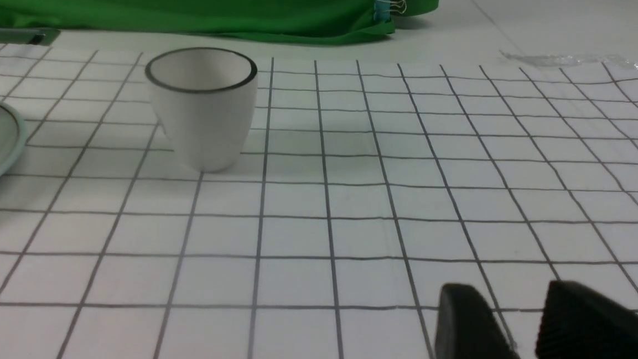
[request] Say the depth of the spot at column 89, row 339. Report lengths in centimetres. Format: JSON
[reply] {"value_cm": 26.8}
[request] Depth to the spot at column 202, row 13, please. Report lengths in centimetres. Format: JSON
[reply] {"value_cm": 60.5}
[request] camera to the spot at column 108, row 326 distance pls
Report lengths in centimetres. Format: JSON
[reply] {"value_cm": 27.5}
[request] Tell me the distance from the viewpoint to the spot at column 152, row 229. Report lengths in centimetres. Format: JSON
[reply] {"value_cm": 33.9}
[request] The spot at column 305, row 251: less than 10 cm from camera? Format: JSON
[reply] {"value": false}
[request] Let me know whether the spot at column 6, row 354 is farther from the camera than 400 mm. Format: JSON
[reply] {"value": false}
